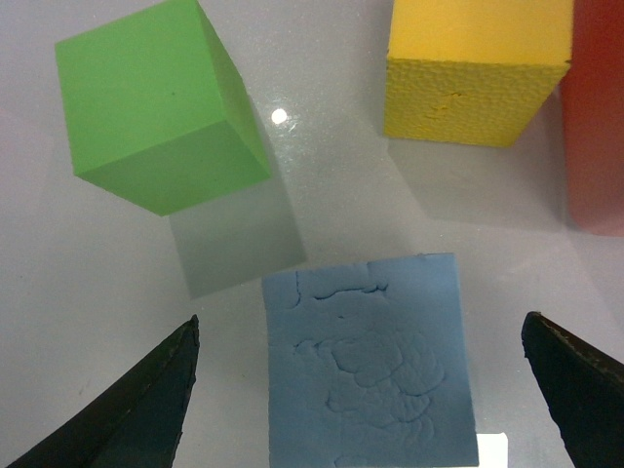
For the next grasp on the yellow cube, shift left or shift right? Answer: right
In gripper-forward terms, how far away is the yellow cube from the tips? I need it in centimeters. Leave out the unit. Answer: 7.1
